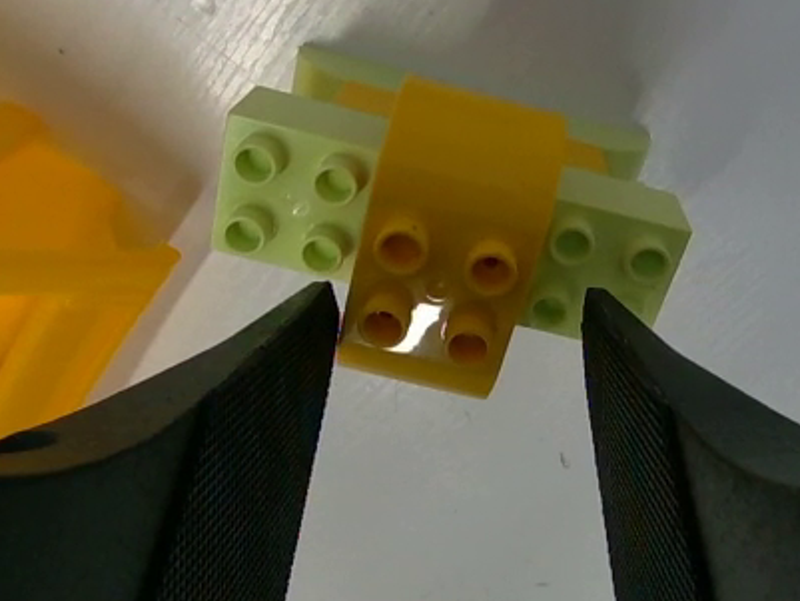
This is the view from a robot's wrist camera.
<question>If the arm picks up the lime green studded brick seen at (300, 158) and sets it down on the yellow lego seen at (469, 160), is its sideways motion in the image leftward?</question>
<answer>no</answer>
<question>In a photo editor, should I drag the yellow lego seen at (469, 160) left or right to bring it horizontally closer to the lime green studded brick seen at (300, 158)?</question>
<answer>left</answer>
